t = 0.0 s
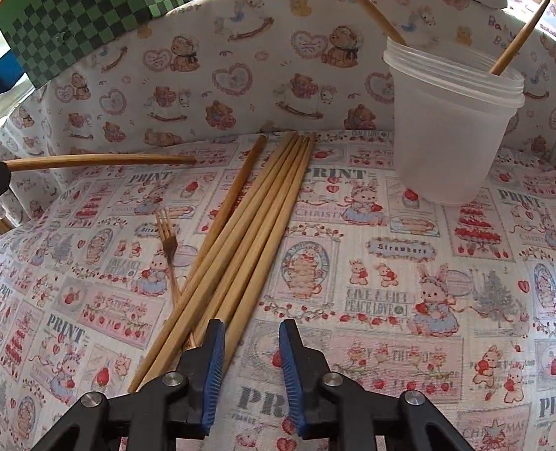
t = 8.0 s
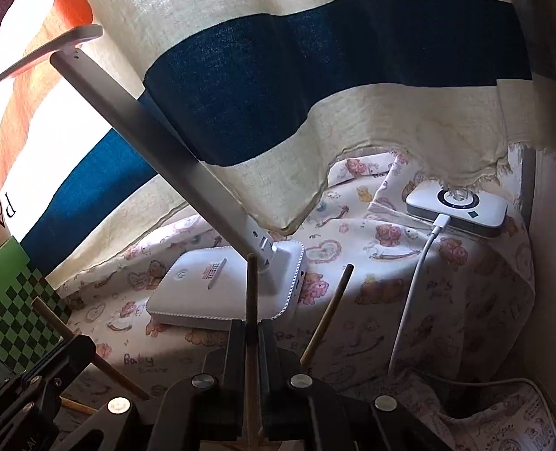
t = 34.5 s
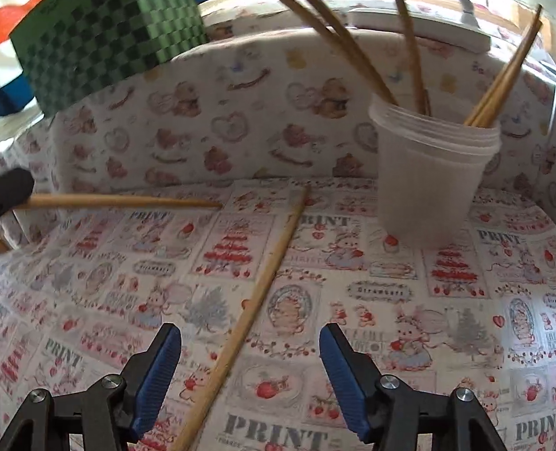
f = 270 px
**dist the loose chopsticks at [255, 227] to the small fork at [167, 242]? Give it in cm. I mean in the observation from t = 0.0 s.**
6.6

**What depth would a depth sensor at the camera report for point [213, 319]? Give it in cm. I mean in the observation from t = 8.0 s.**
17.8

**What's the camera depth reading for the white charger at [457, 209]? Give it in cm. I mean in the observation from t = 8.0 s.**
19.9

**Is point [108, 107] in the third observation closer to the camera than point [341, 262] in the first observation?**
No

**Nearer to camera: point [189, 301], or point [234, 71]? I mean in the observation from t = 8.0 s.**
point [234, 71]

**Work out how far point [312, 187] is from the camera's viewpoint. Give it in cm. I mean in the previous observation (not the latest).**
15.0

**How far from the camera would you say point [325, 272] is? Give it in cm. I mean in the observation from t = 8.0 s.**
21.0

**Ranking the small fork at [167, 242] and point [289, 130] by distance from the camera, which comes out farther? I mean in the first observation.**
point [289, 130]

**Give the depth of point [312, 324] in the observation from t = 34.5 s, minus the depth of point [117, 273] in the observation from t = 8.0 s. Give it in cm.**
-11.3

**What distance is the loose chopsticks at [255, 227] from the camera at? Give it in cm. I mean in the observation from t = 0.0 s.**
17.6

